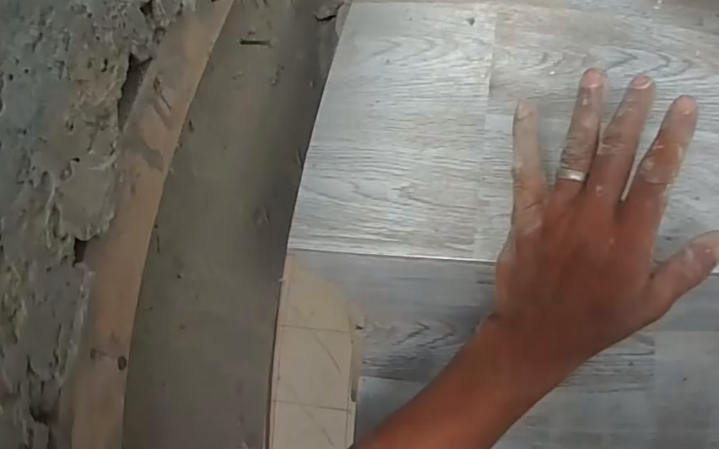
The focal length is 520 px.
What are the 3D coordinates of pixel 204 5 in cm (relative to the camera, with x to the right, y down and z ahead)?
(-8.6, -10.6, 24.0)

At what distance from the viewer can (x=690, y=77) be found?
0.980 ft

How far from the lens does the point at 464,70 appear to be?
13.44 inches

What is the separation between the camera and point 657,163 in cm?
21.0

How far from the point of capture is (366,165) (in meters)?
0.333

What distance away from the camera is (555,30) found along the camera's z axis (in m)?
0.337

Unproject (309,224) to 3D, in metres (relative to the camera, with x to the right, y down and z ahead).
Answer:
(-0.032, 0.000, 0.329)

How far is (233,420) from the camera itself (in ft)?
1.089

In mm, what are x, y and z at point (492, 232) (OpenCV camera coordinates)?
(77, 5, 296)

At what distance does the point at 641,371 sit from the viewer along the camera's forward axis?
0.415 metres

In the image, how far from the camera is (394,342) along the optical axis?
1.620ft

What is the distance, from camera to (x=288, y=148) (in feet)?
1.405

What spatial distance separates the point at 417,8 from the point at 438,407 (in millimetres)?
285
